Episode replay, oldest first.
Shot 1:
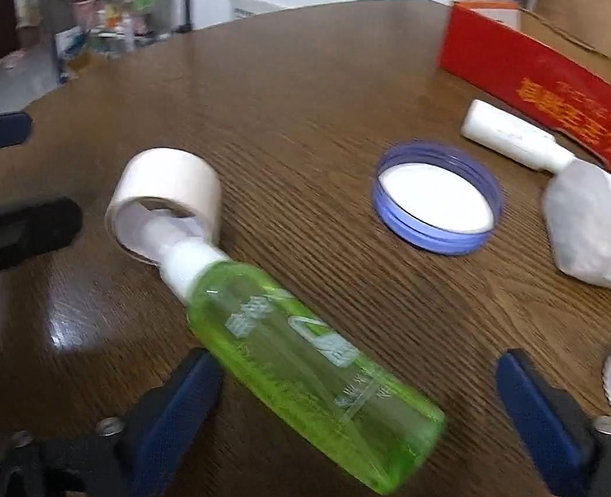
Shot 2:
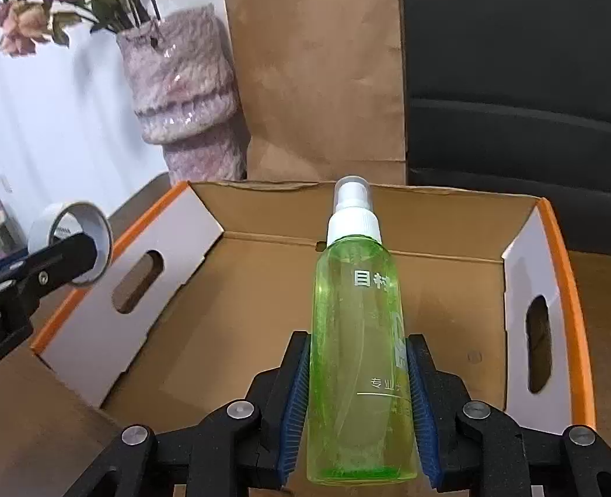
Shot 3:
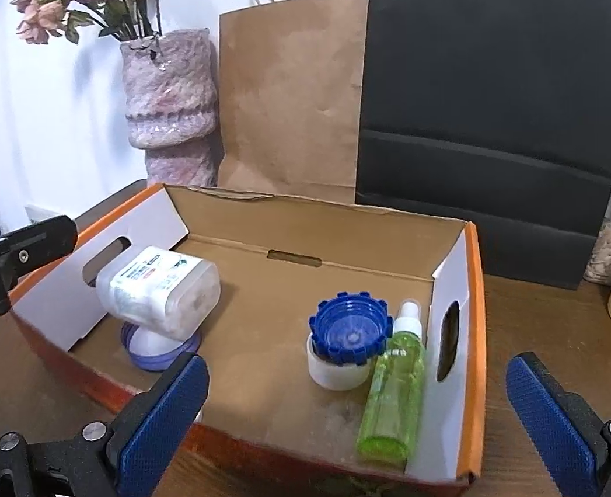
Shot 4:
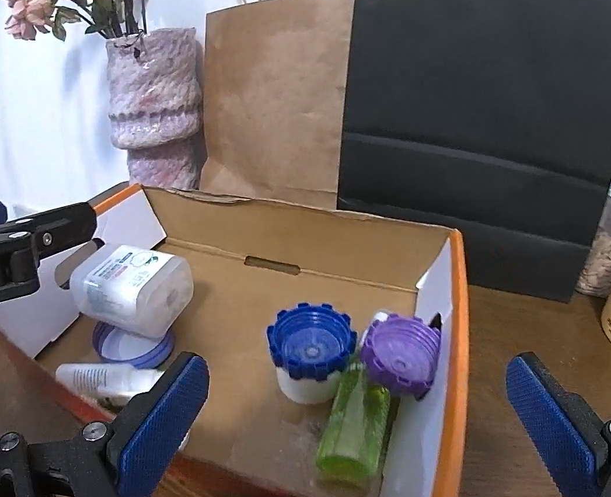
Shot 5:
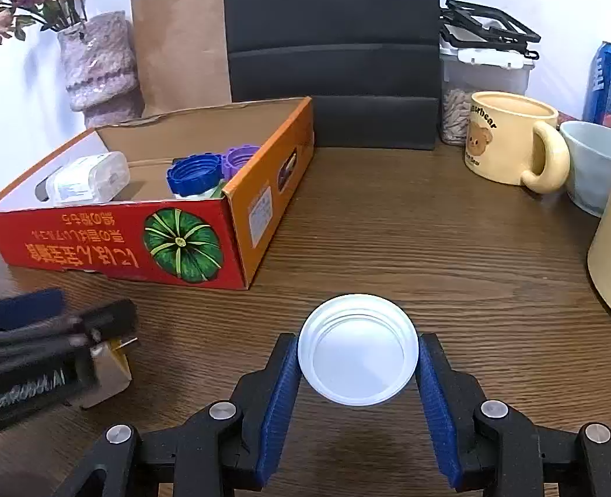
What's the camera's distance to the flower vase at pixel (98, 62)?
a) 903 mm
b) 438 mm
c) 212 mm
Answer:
b)
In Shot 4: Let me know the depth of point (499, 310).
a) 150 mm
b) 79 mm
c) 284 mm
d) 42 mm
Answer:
c)
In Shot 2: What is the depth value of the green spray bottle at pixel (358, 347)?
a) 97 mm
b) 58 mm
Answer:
a)
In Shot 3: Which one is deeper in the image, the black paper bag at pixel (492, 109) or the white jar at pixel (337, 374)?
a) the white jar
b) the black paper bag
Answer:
b)
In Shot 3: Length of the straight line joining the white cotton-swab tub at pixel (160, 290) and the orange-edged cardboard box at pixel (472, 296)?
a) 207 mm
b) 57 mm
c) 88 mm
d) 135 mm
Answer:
a)
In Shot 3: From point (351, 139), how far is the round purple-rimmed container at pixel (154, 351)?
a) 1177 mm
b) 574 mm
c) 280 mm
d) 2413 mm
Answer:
c)
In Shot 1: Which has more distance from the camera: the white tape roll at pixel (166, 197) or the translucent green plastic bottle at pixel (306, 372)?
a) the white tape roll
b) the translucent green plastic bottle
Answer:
a)
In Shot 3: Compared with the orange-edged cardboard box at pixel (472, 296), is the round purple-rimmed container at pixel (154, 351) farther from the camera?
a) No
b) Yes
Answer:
b)
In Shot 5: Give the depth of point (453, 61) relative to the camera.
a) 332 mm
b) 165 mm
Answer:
a)
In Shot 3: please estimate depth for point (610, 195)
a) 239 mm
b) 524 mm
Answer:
a)
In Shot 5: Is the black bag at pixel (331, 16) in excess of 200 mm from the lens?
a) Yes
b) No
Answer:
a)
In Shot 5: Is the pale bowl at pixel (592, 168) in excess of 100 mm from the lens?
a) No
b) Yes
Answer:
b)
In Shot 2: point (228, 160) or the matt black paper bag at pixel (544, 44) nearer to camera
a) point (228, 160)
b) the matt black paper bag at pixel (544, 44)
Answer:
b)
